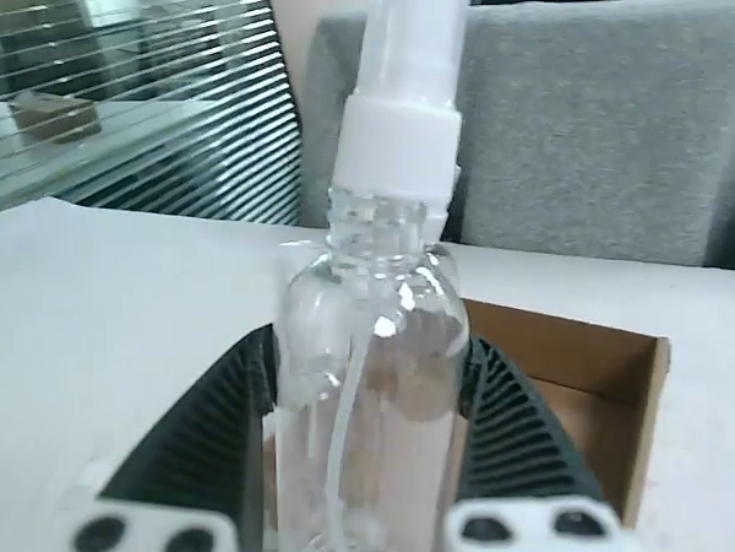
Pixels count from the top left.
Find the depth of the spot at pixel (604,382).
Somewhere near 30.8cm.
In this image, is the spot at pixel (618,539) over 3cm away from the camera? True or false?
True.
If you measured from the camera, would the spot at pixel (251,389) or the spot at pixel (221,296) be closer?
The spot at pixel (251,389) is nearer.
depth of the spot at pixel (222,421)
9.7cm.
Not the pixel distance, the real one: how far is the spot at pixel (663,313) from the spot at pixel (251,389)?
~36.7cm
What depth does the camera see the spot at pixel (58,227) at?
The spot at pixel (58,227) sits about 71.0cm away.
